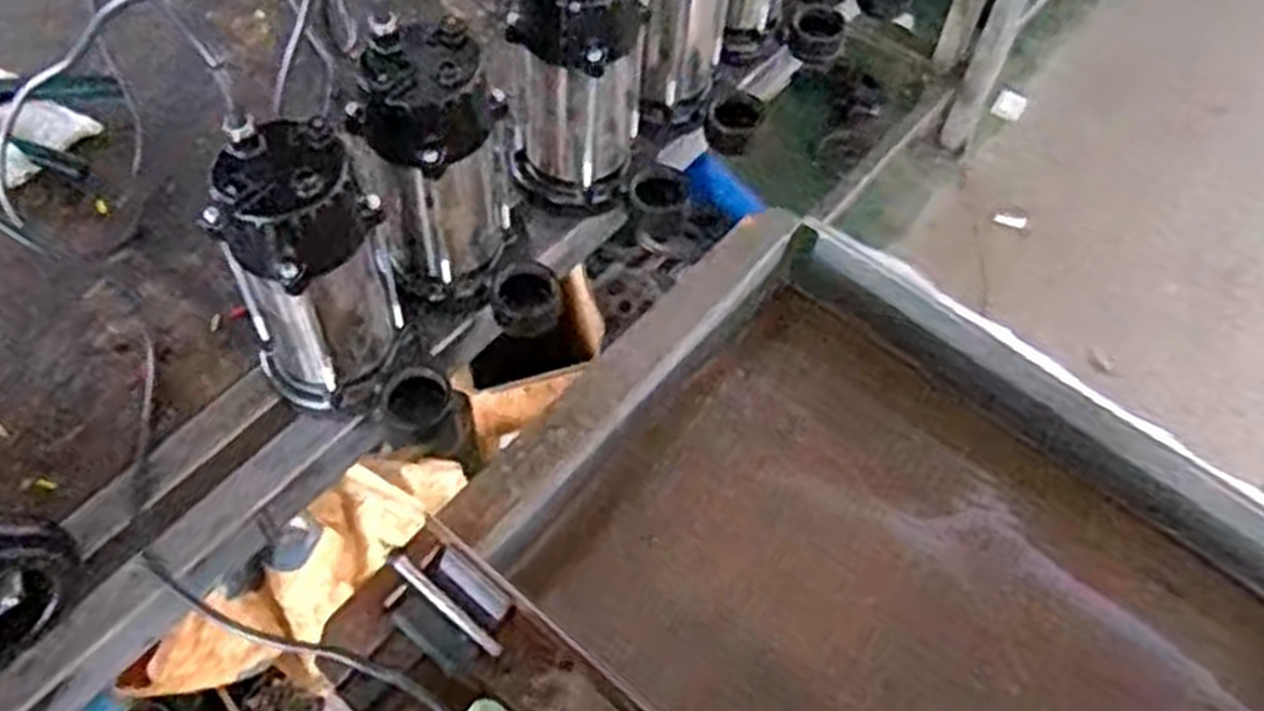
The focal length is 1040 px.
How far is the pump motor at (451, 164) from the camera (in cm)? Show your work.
Edge pixels: (389, 21), (483, 303)
Physical size ≈ 22.5 cm
Size in the image = sqrt((483 - 389)^2 + (303 - 21)^2) = 297 px
Depth = focal length * physical size / size in the image = 1040 * 22.5 / 297 = 78.8 cm
